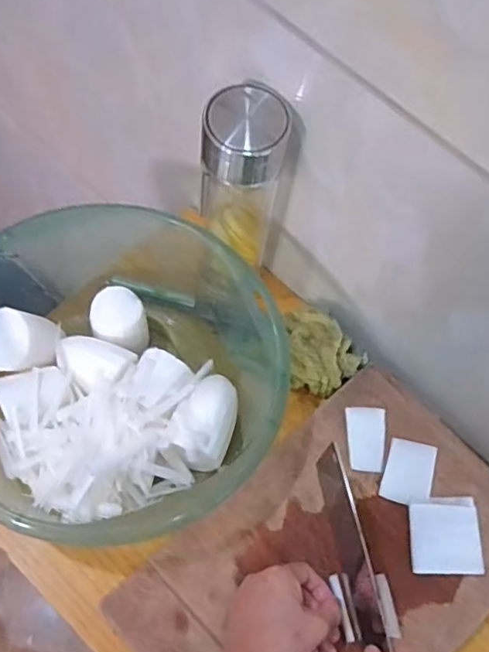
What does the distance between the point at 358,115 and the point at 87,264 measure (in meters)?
0.294

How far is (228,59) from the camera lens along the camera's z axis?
0.538m

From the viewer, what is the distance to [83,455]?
1.575 feet

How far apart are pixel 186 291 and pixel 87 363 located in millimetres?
152

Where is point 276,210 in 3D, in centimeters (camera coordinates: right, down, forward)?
(2.6, -9.7, 60.6)

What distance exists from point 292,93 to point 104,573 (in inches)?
16.75

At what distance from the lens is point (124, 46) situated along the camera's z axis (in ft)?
2.064

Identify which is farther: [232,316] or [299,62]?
[232,316]

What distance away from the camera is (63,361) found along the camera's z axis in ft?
1.797

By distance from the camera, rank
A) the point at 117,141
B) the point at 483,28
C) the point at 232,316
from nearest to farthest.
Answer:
the point at 483,28, the point at 232,316, the point at 117,141

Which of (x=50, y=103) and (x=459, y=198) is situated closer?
(x=459, y=198)

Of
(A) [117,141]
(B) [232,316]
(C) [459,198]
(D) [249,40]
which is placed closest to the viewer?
(C) [459,198]

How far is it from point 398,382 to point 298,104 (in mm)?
264

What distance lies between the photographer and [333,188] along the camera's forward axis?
1.774 feet

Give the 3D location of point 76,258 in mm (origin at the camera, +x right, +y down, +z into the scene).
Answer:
(-171, -59, 614)

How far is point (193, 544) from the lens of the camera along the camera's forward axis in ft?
1.628

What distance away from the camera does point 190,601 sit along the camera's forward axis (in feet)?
1.557

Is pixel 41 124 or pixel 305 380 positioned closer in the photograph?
pixel 305 380

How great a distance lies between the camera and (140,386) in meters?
0.536

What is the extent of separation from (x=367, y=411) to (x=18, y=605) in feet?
3.014

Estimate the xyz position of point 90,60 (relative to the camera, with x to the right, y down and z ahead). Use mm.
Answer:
(-163, -257, 683)

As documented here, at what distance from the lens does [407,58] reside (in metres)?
0.427

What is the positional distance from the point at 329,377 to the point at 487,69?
0.279 metres
